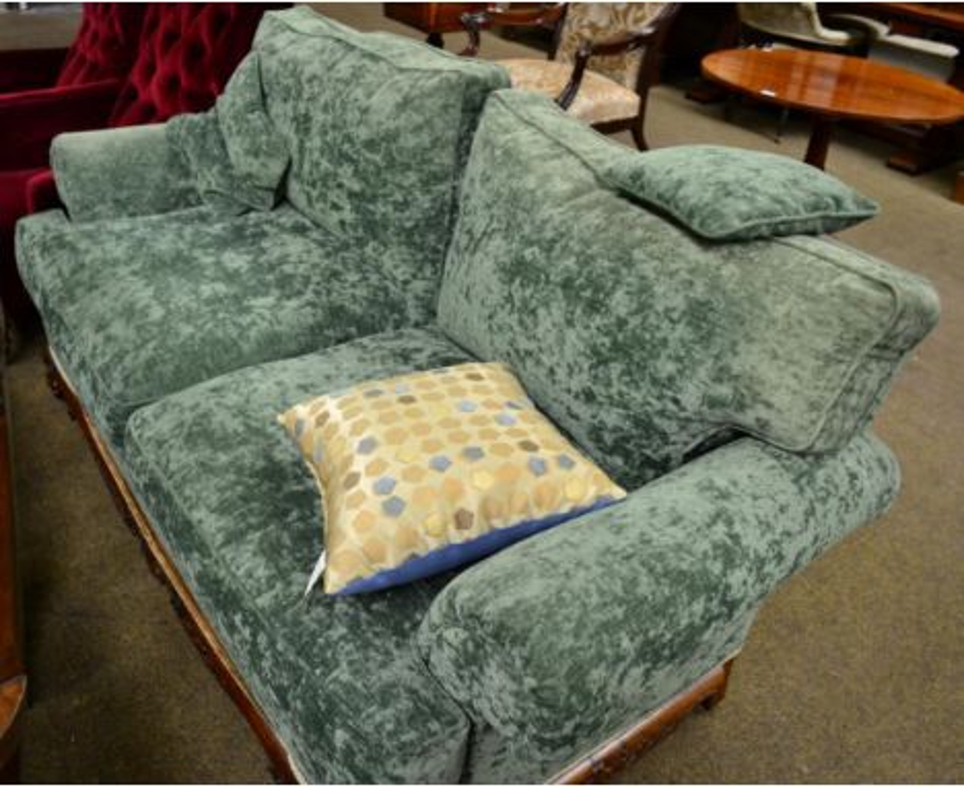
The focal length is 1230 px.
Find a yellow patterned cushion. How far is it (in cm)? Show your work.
Pixel: (435, 474)
Edge pixels: (320, 483), (596, 466)
Span in pixels = √((596 - 320)² + (483 - 466)²) = 277 px
Real span ≈ 40.9 cm
Depth = focal length × real span / span in pixels = 1230 × 40.9 / 277 = 181.6 cm
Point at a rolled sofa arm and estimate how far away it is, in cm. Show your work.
Pixel: (641, 592)
Edge pixels: (452, 695), (888, 452)
Span in pixels = √((888 - 452)² + (695 - 452)²) = 499 px
Real span ≈ 66.9 cm
Depth = focal length × real span / span in pixels = 1230 × 66.9 / 499 = 164.9 cm
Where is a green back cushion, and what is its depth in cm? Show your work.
Pixel: (658, 305)
Edge pixels: (456, 227), (880, 396)
Span in pixels = √((880 - 456)² + (396 - 227)²) = 456 px
Real span ≈ 73.6 cm
Depth = focal length × real span / span in pixels = 1230 × 73.6 / 456 = 198.5 cm
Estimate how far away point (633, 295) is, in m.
1.98
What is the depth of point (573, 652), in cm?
155.3
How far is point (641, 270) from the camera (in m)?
1.97
